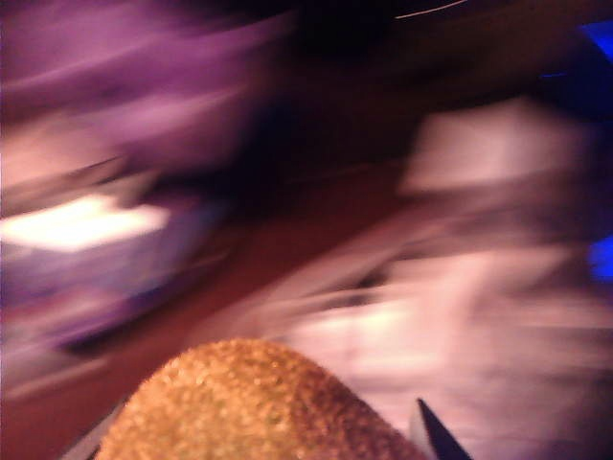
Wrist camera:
Taking depth into account, point (3, 233) and point (188, 239) are 11.0 centimetres apart.
The picture puts point (554, 372) at a depth of 24.1 centimetres.
From the viewpoint of this photo, point (188, 239) is 30.2 centimetres away.
From where the picture was taken, point (26, 140) is about 29.2 centimetres away.
Seen from the camera, point (3, 233) lies at a depth of 27.1 centimetres.
Point (161, 237) lies at a distance from point (151, 331) of about 6.2 centimetres.
